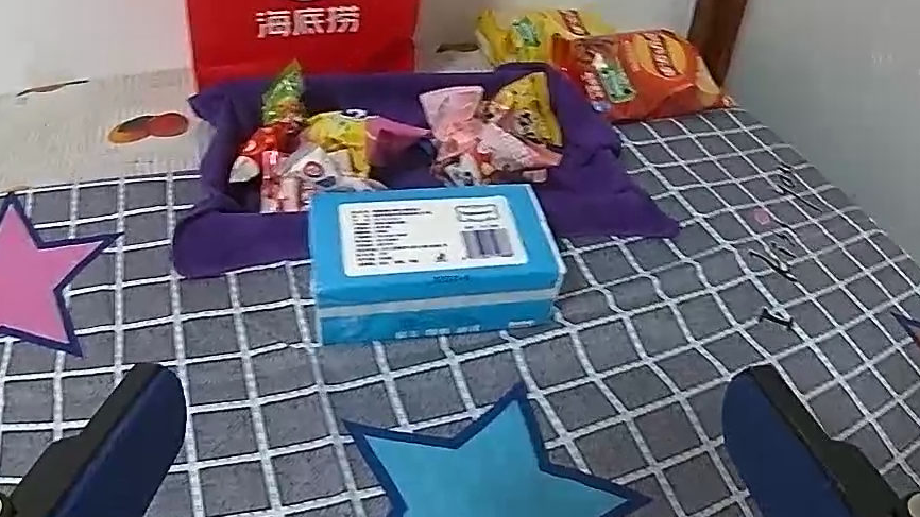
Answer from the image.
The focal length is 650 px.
Q: What's the minimum gripper opening that fits around the blue box located at (403, 263)? Roughly is fine.
A: ~0.10 metres
Q: What's the z-distance of the purple cloth located at (592, 196) from the camera? Roughly is fine.
A: ~0.50 metres
Q: Next: overall length of the blue box located at (403, 263). Roughly is fine.
A: ~0.16 metres
Q: the depth at the blue box located at (403, 263)? Roughly is fine.
A: ~0.39 metres
